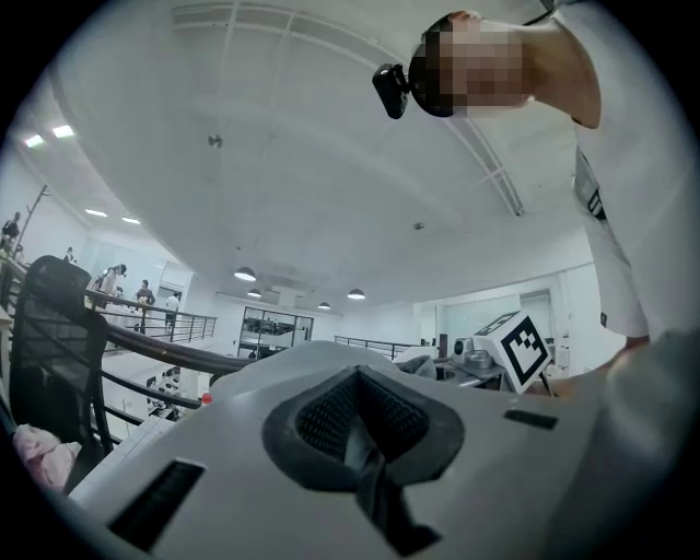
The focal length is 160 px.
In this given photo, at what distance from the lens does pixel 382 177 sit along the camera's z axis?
2345mm

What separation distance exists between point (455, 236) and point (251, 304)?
7.482m

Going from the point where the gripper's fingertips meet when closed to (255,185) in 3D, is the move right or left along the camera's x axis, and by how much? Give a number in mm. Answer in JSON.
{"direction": "left", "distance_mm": 1732}

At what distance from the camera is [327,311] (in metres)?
6.691

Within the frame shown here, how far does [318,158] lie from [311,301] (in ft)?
17.230

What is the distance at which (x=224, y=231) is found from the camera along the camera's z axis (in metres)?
3.610

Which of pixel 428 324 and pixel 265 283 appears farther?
pixel 265 283

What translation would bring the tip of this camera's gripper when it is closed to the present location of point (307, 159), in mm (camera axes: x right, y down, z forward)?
(-651, -1877, 1999)

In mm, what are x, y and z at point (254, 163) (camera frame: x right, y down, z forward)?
(-1548, -1879, 2096)

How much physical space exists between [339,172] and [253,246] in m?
3.359

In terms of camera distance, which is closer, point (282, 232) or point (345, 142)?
point (345, 142)

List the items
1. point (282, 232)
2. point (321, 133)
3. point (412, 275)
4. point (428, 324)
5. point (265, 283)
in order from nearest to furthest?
point (321, 133)
point (282, 232)
point (412, 275)
point (428, 324)
point (265, 283)

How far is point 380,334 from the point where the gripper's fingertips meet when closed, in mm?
5632

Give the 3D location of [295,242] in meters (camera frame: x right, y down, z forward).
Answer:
(-1.423, -0.986, 4.099)

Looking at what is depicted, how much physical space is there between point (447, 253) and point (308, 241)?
343.4 centimetres

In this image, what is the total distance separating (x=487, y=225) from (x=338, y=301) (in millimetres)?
5499

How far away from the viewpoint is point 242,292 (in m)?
6.010

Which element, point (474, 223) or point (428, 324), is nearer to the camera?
point (474, 223)

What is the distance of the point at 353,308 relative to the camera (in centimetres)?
664.0

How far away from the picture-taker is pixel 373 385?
80 millimetres

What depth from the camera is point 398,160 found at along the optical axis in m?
2.031

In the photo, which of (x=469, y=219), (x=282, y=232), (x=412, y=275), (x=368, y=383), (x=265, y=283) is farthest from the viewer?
(x=265, y=283)

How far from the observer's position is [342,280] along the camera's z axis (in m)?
5.913

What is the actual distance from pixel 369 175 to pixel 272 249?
11.006 ft

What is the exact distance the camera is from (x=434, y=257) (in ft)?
12.632

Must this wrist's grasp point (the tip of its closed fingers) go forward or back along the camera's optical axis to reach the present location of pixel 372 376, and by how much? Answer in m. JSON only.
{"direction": "back", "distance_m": 0.026}

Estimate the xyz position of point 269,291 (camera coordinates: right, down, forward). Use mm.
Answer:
(-3138, 441, 5992)
